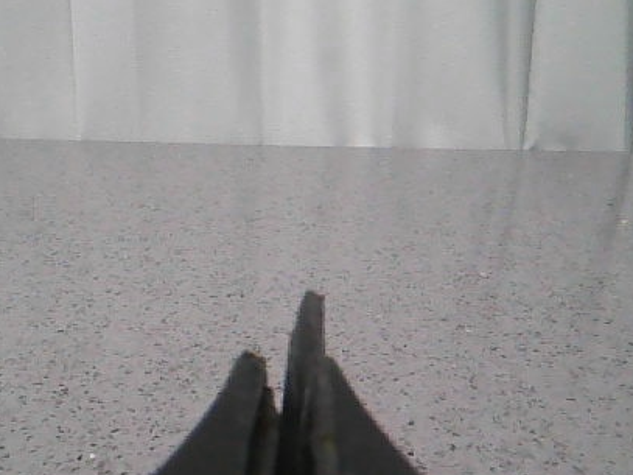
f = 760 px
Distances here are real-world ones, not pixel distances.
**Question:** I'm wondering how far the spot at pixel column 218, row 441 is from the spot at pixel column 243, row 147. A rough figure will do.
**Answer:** 27 in

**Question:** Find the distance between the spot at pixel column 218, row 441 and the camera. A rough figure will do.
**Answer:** 4 in

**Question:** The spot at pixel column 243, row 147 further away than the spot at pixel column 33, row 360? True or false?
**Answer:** True

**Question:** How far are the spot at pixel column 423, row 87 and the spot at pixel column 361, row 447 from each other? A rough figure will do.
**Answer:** 27 in

